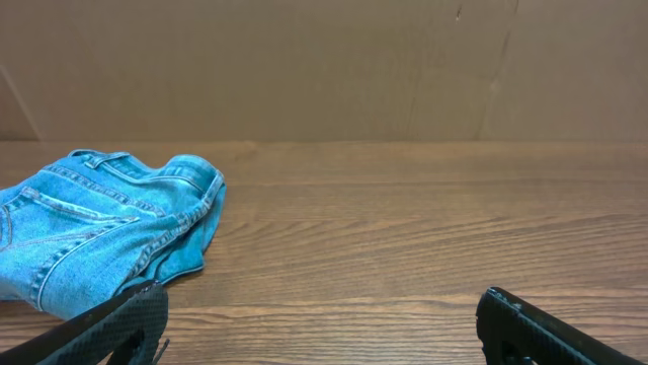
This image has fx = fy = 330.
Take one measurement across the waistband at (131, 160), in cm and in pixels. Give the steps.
Real size ≈ 18.0 cm
Endpoints: (79, 149), (221, 181)
Apparent size = √((221 − 79)² + (181 − 149)²) = 146 px
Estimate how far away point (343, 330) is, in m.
0.277
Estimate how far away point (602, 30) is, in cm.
56.2
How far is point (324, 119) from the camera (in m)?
0.600
